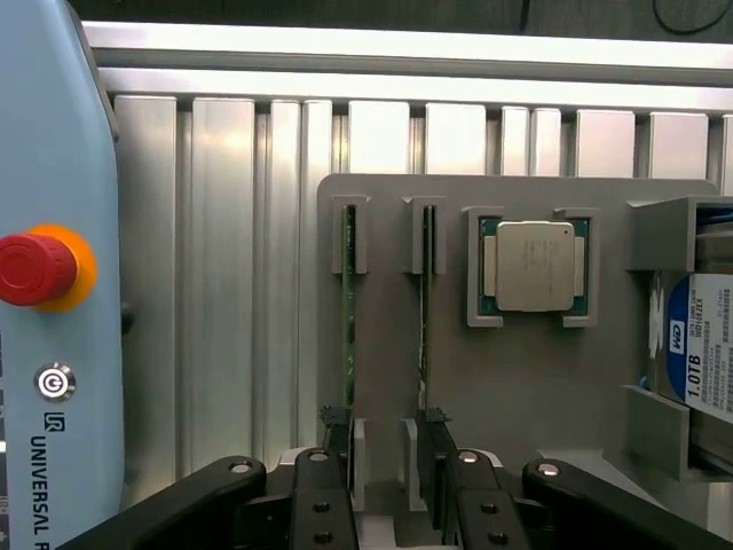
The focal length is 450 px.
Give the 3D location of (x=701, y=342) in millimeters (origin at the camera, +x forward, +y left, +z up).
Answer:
(192, -145, -27)

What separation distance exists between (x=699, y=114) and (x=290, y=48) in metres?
0.219

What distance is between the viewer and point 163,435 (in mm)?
233

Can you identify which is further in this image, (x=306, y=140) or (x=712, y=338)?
(x=306, y=140)

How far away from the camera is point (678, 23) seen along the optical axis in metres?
1.108

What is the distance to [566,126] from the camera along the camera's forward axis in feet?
0.792

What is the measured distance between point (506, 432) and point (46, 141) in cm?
25.3

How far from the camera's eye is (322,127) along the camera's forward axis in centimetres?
23.2

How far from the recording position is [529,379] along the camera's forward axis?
0.759 feet

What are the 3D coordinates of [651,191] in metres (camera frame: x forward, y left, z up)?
(0.232, -0.148, 0.046)

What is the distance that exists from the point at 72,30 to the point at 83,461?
0.189 metres

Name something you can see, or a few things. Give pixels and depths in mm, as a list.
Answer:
- matte grey holder [527, 402]: 232 mm
- twin stick [425, 309]: 208 mm
- ram [349, 331]: 210 mm

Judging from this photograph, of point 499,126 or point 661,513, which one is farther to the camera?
point 499,126

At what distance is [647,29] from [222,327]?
1.332 meters

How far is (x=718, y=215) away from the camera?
0.635ft

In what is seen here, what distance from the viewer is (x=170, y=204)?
230mm

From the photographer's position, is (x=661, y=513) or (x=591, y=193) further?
(x=591, y=193)

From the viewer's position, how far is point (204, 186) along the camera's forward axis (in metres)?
0.231
